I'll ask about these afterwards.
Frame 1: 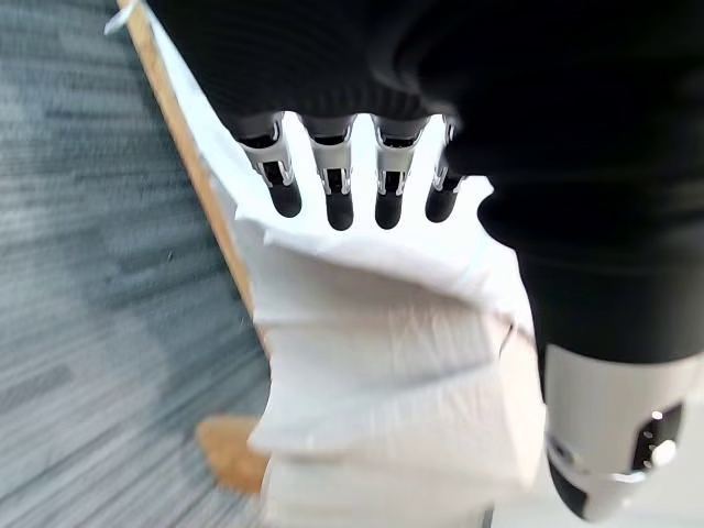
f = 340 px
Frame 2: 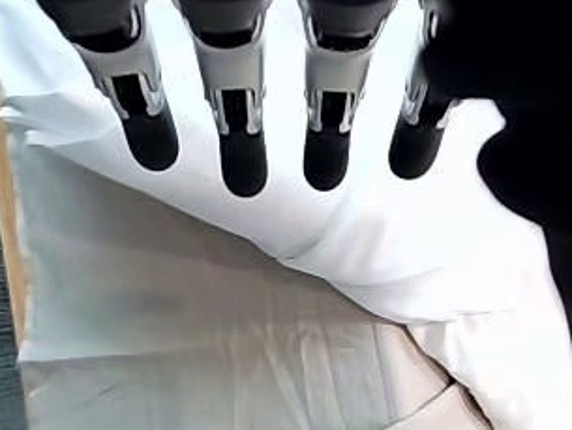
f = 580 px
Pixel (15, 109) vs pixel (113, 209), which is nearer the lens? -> pixel (15, 109)
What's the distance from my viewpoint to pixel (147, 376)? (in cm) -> 41.4 cm
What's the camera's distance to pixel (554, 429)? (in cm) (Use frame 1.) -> 7.9 cm
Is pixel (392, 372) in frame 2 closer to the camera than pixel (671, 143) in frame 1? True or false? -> false
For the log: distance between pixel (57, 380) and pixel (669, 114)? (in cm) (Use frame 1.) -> 69.1 cm
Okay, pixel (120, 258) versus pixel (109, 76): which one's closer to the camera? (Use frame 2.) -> pixel (109, 76)
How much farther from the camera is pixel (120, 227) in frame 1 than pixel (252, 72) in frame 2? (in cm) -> 44.7 cm
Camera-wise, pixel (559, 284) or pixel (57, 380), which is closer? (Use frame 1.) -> pixel (559, 284)
